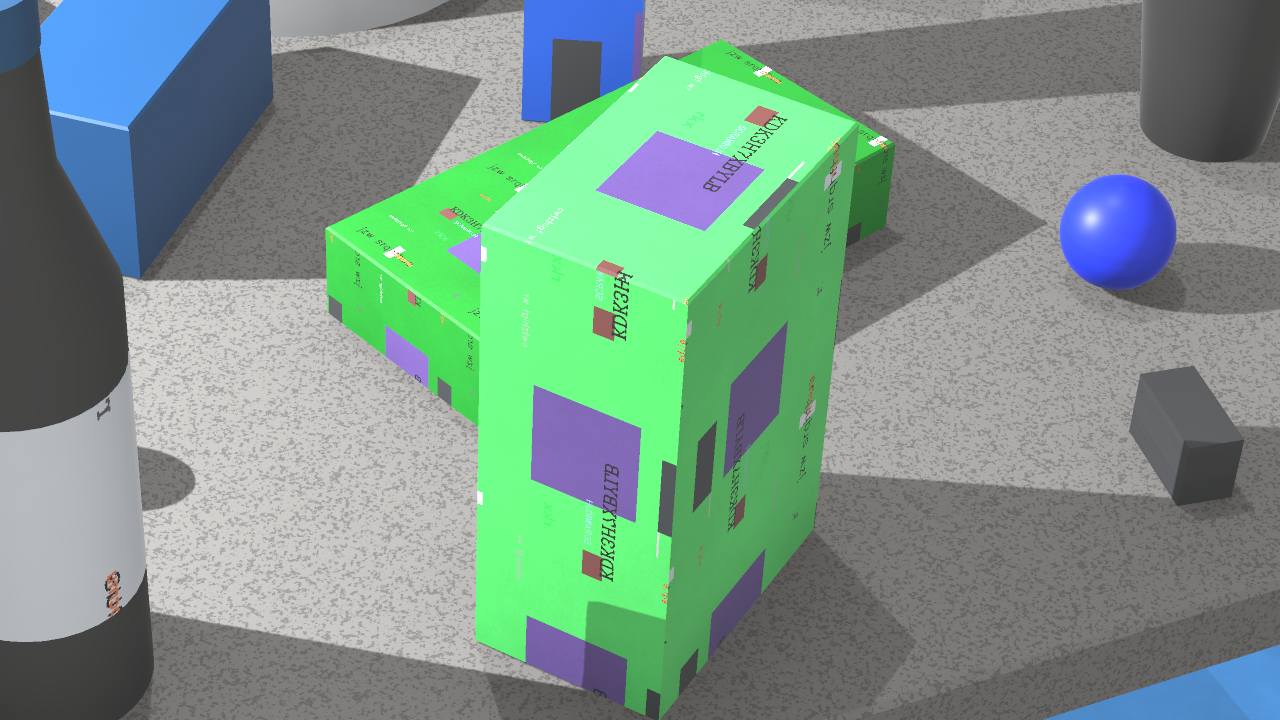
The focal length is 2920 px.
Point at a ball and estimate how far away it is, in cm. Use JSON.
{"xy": [1118, 232], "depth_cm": 98.6}
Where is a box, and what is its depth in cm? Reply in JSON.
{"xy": [656, 379], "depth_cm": 76.6}
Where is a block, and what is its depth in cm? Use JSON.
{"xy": [1186, 435], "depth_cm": 91.5}
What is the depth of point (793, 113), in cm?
81.5
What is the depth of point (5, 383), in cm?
74.2
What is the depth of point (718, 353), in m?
0.78
